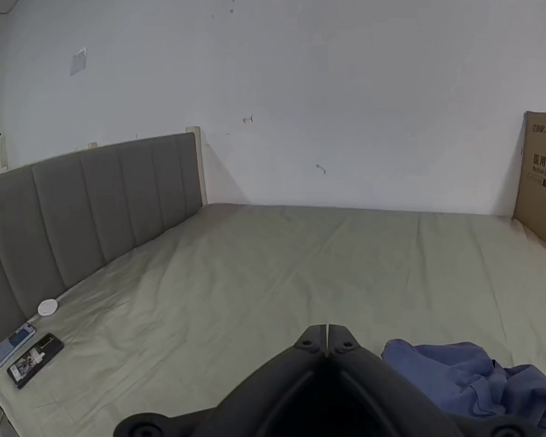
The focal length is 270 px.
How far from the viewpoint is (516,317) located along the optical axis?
348mm

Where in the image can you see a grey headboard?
(65, 213)

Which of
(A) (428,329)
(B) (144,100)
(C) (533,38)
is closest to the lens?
(A) (428,329)

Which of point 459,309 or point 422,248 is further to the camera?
point 422,248

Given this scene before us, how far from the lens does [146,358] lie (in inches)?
15.70

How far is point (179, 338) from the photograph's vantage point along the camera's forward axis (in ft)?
1.471

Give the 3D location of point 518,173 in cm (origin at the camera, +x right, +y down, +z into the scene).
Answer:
(104.5, -19.7, 79.2)

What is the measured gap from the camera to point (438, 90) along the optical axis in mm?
822

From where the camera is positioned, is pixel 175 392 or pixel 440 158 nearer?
pixel 175 392

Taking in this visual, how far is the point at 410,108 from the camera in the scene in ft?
2.921

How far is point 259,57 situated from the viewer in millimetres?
1025

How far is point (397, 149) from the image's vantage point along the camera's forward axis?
962 mm

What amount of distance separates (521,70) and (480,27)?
0.837 ft

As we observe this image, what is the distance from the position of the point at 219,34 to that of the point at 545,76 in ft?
4.898

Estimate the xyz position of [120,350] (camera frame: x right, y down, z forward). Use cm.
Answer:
(-29.4, 24.0, 41.1)

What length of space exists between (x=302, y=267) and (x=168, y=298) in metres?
0.335

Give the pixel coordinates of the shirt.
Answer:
(475, 379)

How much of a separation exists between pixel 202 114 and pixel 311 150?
1.837 ft

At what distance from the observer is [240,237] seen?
0.877 m
